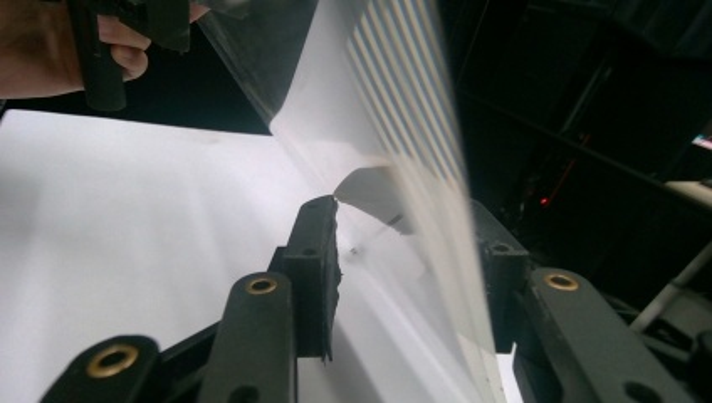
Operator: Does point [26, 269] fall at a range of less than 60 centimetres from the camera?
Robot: Yes.
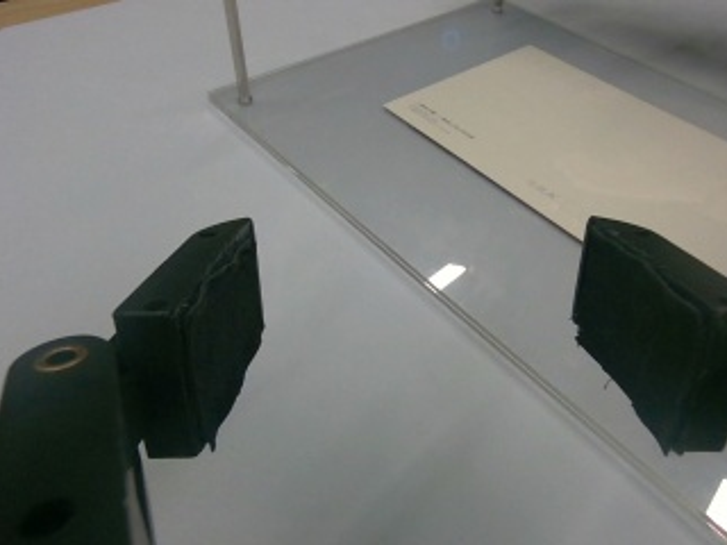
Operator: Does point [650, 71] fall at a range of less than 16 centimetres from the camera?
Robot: No.
